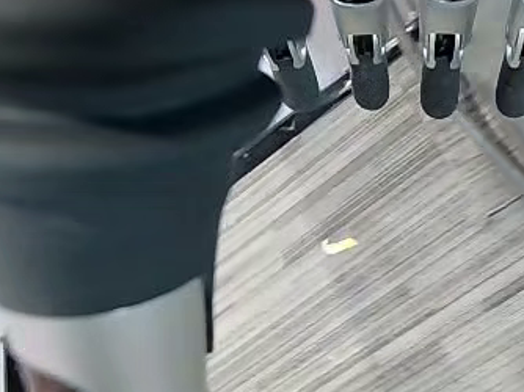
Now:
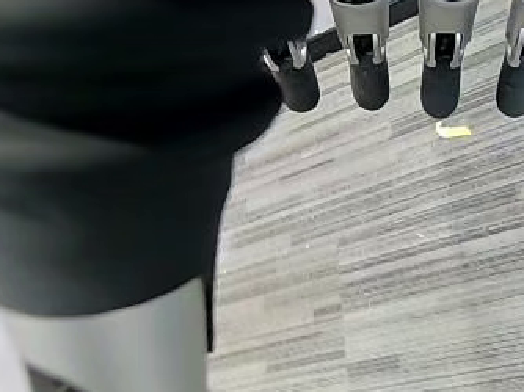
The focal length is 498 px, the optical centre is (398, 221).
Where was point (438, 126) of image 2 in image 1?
[324, 244]
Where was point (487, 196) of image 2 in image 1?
[383, 301]
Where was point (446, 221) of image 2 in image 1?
[353, 336]
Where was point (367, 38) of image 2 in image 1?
on the gripper
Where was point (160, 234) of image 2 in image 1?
on the gripper
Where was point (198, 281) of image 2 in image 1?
on the gripper
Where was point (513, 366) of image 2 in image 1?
out of view
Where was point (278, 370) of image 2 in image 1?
out of view
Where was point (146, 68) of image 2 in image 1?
on the gripper
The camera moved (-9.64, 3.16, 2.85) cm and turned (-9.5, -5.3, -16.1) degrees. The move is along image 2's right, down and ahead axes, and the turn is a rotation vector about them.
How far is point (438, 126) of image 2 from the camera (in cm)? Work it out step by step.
In image 1: (324, 244)
Lens distortion: small
Without the rotation = (324, 244) rotated by (9.5, 5.3, 16.1) degrees = (378, 147)
Shift in x = 378 - 438 = -60 px
Pixels from centre = 378 - 398 = -20 px
Depth = (focal length × move right - pixels from centre × move ahead) / shift = (498 × (-9.64) - (-20) × 2.85) / (-60) = (-4800.72 - (-57)) / (-60) = -4743.72 / (-60) = 79.1 cm
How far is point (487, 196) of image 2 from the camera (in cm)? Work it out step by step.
In image 1: (383, 301)
Lens distortion: small
Without the rotation = (383, 301) rotated by (9.5, 5.3, 16.1) degrees = (419, 218)
Shift in x = 419 - 487 = -68 px
Pixels from centre = 419 - 398 = 21 px
Depth = (focal length × move right - pixels from centre × move ahead) / shift = (498 × (-9.64) - 21 × 2.85) / (-68) = (-4800.72 - 59.85) / (-68) = -4860.57 / (-68) = 71.5 cm
